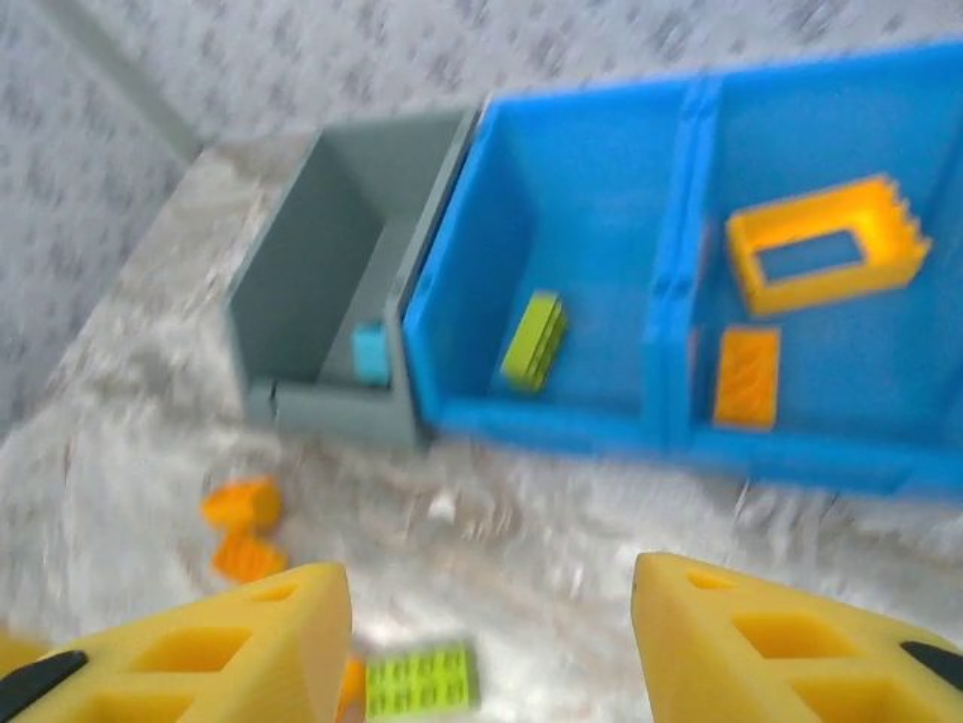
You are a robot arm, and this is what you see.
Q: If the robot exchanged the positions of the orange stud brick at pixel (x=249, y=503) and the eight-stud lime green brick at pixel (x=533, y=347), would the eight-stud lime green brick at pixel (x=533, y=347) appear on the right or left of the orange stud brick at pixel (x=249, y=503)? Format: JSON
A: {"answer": "left"}
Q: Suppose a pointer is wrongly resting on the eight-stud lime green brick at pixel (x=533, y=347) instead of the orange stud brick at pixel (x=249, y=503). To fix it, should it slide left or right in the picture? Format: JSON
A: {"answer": "left"}
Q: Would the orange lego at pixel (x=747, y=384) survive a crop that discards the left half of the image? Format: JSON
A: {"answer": "yes"}
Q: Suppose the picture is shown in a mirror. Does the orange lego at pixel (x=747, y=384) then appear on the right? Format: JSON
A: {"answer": "no"}
